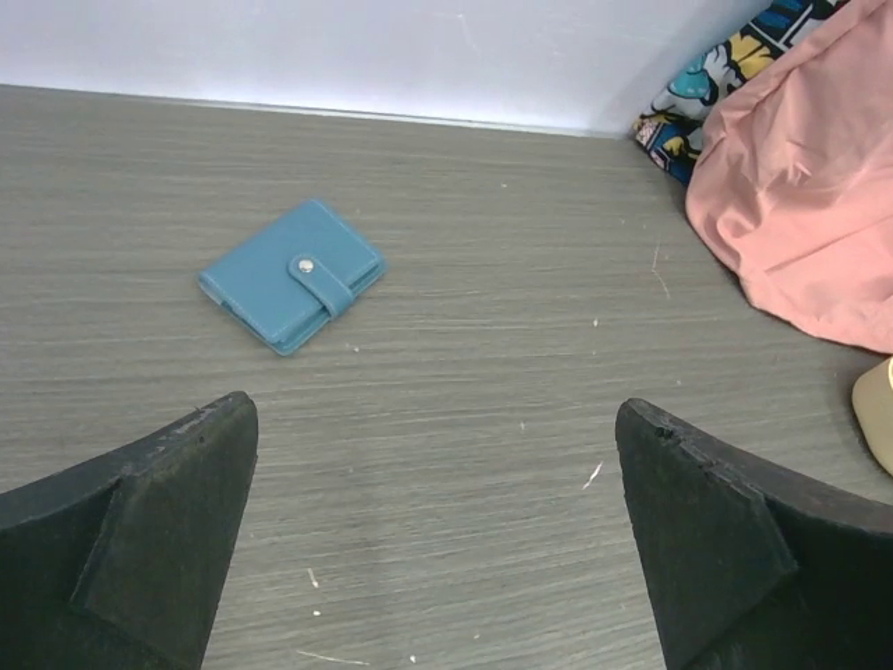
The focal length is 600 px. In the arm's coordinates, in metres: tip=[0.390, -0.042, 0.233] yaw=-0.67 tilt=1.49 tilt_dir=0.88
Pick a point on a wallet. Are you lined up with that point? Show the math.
Wallet: pixel (290, 278)
Spot straight below the gripper: (348, 597)
Gap right in the picture ≈ -0.057 m
Gap up in the picture ≈ 0.188 m
Picture right, in the arm's axes = (cos(yaw), sin(yaw)) = (cos(-0.67), sin(-0.67)) = (0.784, -0.621)
Picture up, in the arm's axes = (-sin(yaw), cos(yaw)) = (0.621, 0.784)
Move = gap right × picture right + gap up × picture up = -0.057 × (0.784, -0.621) + 0.188 × (0.621, 0.784) = (0.072, 0.183) m
New position = tip + move = (0.390, -0.042) + (0.072, 0.183) = (0.462, 0.141) m
Distance to move = √(0.072² + 0.183²) = 0.197 m
Lined up (within 0.02 m)? 0.197 ≥ 0.02, so no
